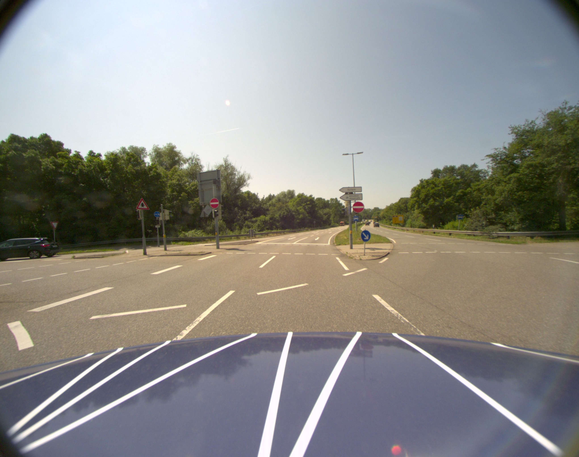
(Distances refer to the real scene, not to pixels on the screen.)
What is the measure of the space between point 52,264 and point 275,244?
1427cm

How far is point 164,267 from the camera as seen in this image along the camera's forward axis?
8.85 meters

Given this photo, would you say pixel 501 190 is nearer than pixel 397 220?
Yes

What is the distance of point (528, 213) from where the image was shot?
55.9 ft

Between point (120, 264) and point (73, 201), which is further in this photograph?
point (73, 201)

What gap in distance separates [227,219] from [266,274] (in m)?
36.9

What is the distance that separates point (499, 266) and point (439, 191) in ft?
98.0

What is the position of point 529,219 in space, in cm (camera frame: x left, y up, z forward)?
(-2025, 95, 1726)

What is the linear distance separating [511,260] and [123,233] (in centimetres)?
3324

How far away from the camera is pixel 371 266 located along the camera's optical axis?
8.56 meters

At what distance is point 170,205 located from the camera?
29862 mm

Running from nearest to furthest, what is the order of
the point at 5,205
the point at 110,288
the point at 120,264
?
the point at 110,288 → the point at 120,264 → the point at 5,205

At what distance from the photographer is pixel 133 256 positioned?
44.9ft

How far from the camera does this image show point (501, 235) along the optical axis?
1761 cm

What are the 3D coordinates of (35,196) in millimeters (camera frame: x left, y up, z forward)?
(32842, 4465, 26160)

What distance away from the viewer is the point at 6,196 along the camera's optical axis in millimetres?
22411

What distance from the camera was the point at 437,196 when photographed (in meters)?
33.2

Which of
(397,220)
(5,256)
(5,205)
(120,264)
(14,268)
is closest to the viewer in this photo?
(120,264)

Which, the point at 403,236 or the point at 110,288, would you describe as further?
the point at 403,236

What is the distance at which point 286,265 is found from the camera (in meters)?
8.96

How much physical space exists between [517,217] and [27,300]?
95.9 feet

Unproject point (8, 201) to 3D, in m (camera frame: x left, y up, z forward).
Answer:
(27.28, 2.83, 19.68)

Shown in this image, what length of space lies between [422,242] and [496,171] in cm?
958
